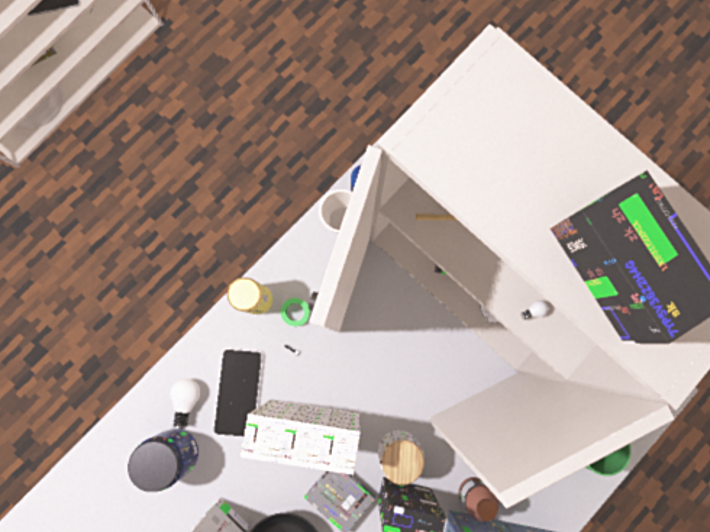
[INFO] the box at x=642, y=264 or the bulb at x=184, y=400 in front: the box
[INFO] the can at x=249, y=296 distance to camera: 926 mm
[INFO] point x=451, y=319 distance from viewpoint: 1055 mm
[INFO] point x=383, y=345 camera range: 1050 mm
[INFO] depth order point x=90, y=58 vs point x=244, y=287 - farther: point x=90, y=58
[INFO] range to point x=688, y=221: 553 mm
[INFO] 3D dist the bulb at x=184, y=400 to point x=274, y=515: 236 mm
